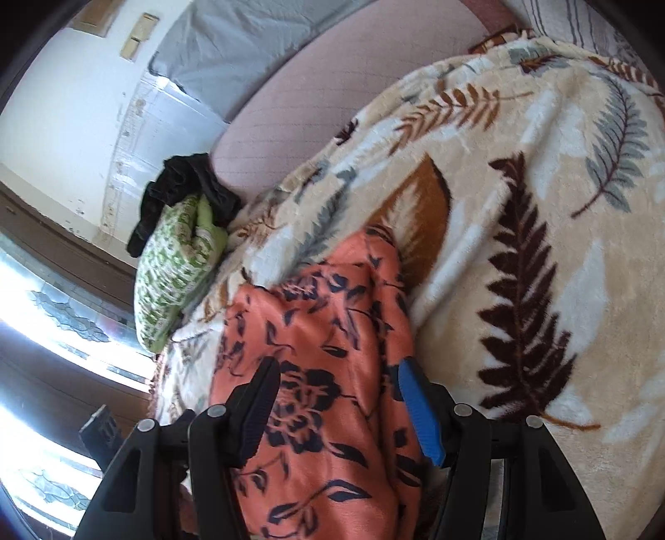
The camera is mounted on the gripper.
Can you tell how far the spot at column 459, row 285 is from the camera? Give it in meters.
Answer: 0.166
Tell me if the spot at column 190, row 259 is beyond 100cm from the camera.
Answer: No.
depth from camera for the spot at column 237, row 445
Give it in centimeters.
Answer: 6.4
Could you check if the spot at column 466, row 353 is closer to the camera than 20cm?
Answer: Yes.
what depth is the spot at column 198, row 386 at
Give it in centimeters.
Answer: 40.6
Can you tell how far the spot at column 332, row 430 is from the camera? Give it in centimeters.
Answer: 13.4
